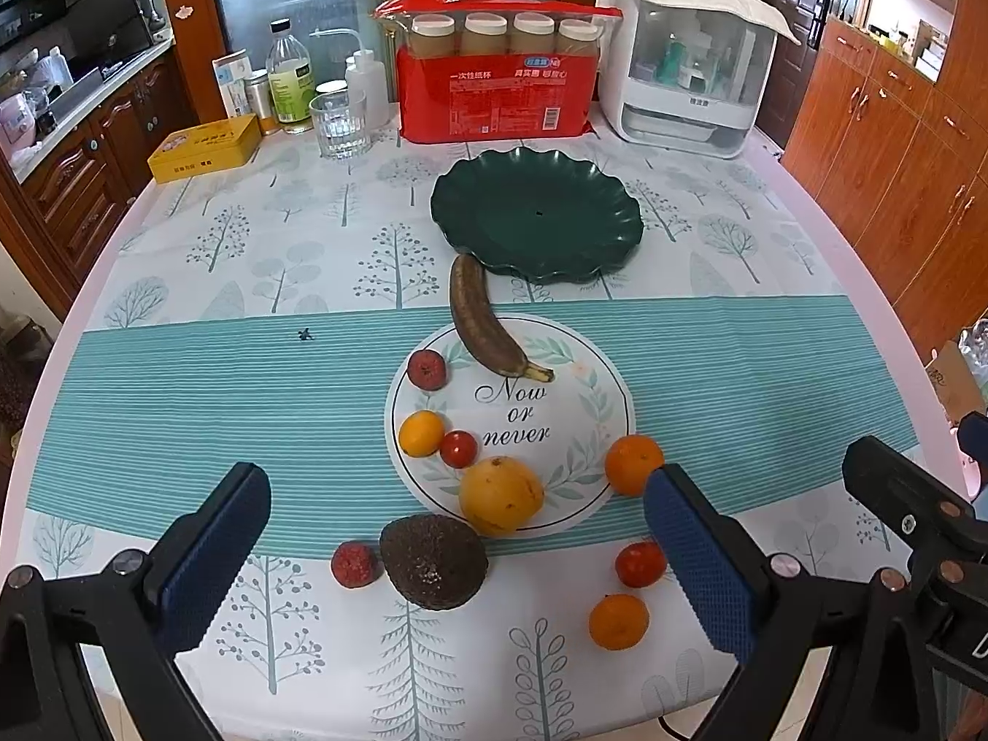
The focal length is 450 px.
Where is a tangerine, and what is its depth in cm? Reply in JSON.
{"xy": [634, 465], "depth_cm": 29.0}
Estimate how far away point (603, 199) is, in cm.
50.6
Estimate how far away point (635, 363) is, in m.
0.382
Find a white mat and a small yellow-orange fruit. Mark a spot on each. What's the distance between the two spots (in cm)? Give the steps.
White mat: pixel (572, 401), depth ≈ 36.0 cm
Small yellow-orange fruit: pixel (420, 432), depth ≈ 31.8 cm
Difference across the image ≈ 12.3 cm
Depth difference = 36.0 - 31.8 = 4.2 cm
Distance = √(difference across the image² + depth difference²) = √(12.3² + 4.2²) = 13.0 cm
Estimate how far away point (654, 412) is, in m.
0.352
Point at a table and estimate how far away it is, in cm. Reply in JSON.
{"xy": [200, 255], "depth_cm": 48.2}
